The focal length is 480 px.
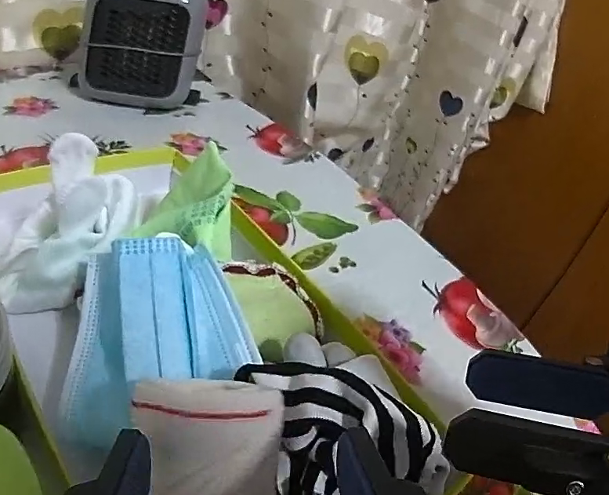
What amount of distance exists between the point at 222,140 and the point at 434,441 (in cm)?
36.3

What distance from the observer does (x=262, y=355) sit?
0.692 ft

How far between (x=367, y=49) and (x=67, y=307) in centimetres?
61.8

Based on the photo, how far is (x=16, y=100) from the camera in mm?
415

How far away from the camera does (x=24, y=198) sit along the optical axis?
26.7cm

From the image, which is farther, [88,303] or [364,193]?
[364,193]

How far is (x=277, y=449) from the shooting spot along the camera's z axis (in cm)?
12.5

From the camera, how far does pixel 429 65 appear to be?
87.5 cm

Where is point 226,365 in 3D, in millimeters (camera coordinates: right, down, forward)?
(-28, 43, 171)

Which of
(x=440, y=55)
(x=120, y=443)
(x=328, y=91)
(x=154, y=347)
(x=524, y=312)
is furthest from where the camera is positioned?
(x=524, y=312)

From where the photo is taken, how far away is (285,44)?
60.3cm

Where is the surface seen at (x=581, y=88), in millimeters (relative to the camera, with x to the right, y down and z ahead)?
(557, -332, 817)

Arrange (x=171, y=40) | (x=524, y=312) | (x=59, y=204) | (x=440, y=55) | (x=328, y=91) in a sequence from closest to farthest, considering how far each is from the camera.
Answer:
(x=59, y=204), (x=171, y=40), (x=328, y=91), (x=440, y=55), (x=524, y=312)

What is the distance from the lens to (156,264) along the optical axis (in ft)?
0.58

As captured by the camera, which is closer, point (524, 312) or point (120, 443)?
point (120, 443)

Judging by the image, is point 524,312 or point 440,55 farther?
point 524,312

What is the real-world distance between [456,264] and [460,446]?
999 millimetres

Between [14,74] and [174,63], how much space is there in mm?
213

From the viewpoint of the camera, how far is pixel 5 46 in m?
0.45

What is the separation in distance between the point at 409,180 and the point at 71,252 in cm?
88.3

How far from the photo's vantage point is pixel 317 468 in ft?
0.49

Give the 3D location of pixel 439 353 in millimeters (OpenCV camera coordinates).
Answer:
(89, 66, 302)

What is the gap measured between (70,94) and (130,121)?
9.1 centimetres
